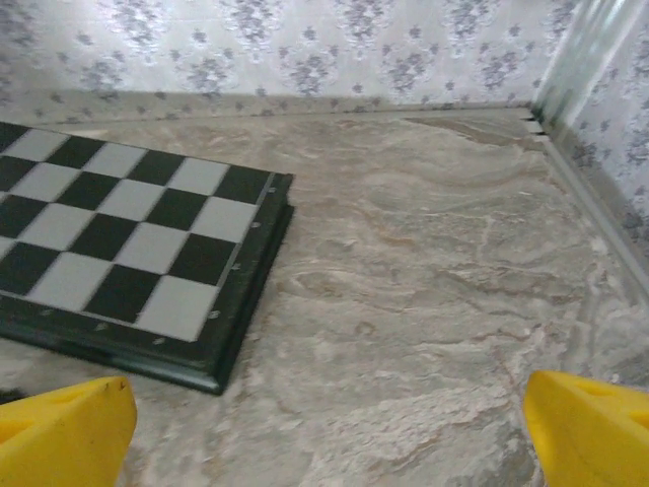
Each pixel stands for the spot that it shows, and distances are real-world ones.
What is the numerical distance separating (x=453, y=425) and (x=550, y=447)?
0.189 metres

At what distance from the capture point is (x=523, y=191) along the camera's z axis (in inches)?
15.61

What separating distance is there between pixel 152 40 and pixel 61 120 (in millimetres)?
153

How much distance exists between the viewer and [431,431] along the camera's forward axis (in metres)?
0.254

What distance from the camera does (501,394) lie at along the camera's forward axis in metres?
0.270

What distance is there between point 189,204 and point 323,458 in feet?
0.684

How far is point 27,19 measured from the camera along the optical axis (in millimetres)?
383

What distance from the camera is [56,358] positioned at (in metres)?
0.275

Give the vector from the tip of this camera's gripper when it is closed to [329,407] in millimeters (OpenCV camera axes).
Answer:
(1, 73, 168)

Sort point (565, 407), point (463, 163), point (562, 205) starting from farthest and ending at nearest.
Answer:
point (463, 163), point (562, 205), point (565, 407)

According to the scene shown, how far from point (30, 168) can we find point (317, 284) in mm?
264

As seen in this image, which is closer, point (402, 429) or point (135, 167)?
point (402, 429)

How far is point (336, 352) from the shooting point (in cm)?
28.5

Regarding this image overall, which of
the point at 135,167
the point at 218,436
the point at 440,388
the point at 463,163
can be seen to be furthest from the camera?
the point at 463,163

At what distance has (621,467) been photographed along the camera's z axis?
66mm

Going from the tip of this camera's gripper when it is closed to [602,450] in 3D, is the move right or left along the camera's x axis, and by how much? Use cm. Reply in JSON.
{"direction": "right", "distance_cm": 4.8}

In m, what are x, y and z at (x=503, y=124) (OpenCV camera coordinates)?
(0.210, -0.142, 0.466)

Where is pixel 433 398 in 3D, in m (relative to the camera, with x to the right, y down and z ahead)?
(0.073, 0.105, 0.267)

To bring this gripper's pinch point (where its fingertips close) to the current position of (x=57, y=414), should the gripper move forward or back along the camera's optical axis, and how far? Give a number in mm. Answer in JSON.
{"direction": "back", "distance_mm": 20}

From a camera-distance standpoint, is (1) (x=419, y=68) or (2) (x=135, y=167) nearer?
(2) (x=135, y=167)

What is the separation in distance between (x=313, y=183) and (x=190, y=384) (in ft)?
0.710

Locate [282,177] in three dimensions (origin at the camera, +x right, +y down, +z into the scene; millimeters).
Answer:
(-37, -57, 337)

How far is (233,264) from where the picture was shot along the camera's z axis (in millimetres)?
281

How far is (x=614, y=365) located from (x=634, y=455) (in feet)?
0.916

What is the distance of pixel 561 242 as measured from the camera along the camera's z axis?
35.5 cm

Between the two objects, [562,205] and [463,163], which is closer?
[562,205]

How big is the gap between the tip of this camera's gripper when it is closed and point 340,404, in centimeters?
18.4
